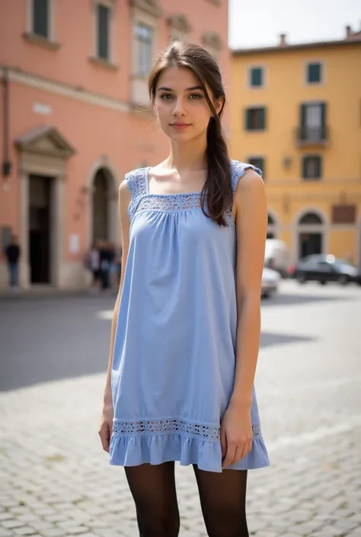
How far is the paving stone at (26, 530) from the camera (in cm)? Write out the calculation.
Opposite edges: (13, 531), (35, 531)
Actual size ~ 11.3 cm
Size in pixels = 35 - 13 = 22 px
Focal length ~ 780 px
Depth = focal length * actual size / size in pixels = 780 * 11.3 / 22 = 400.6 cm
